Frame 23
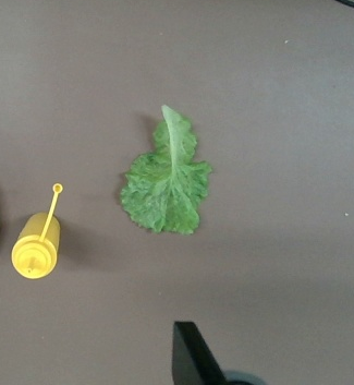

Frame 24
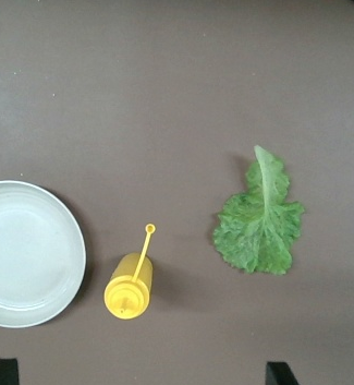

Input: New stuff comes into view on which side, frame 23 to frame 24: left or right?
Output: left
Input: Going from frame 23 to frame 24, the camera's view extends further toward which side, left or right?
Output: left
